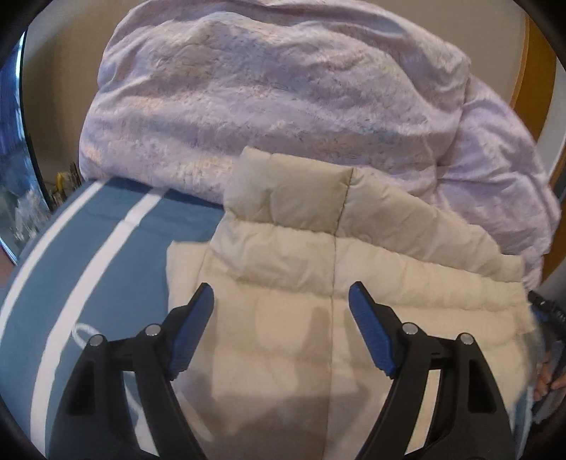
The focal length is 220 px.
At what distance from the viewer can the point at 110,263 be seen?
0.19 meters

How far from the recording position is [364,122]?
0.745ft

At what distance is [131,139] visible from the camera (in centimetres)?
23.8

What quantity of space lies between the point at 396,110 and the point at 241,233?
0.776 feet

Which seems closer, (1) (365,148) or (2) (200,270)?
(2) (200,270)

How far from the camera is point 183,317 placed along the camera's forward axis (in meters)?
0.08

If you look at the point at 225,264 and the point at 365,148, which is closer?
the point at 225,264

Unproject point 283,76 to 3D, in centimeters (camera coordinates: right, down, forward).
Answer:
(0.2, -18.4, 21.2)

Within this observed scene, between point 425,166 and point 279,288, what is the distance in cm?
28.4

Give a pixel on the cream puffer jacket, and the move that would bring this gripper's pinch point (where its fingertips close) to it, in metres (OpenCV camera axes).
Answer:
(301, 283), offset (0.014, 0.002, 0.020)

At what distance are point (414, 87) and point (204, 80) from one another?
0.931ft

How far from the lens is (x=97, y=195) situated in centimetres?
25.5

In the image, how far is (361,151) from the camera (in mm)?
254

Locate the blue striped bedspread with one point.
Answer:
(88, 247)

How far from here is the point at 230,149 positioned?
0.26 m

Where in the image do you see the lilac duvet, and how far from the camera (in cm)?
(283,105), 23.1 cm

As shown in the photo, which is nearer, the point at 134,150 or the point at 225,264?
the point at 225,264

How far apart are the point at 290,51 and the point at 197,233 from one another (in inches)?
9.77

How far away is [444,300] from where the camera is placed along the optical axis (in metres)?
0.14

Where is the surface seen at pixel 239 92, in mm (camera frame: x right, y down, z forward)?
(-53, -174, 229)
